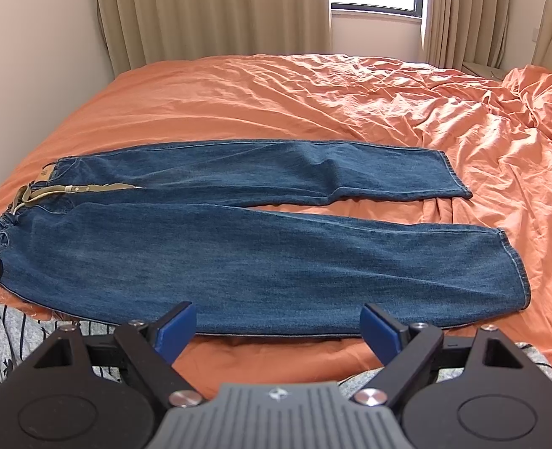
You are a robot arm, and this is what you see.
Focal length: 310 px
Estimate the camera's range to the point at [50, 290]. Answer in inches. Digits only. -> 14.4
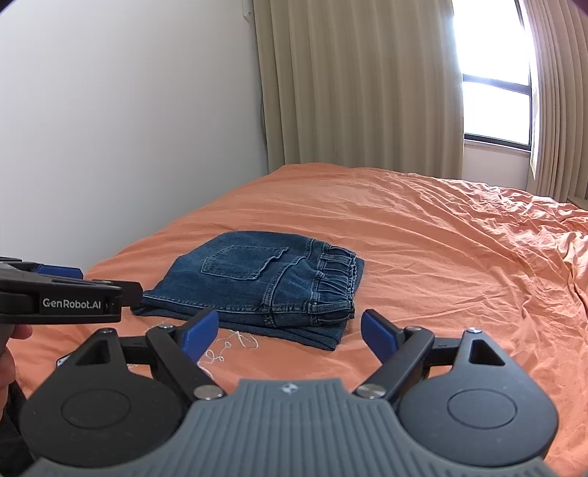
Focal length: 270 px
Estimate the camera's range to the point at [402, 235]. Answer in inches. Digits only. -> 23.8
